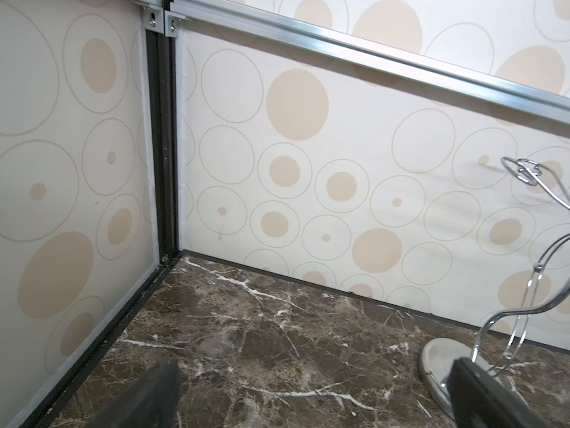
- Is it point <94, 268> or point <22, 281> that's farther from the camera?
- Point <94, 268> is further.
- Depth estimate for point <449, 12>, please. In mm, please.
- Roughly 365 mm.
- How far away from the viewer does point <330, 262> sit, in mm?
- Roughly 589 mm from the viewpoint.
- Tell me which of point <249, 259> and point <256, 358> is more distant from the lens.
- Point <249, 259> is the farther one.
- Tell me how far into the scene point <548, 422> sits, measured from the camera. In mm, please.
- Its depth is about 404 mm.
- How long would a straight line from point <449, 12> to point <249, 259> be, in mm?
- approx 539 mm
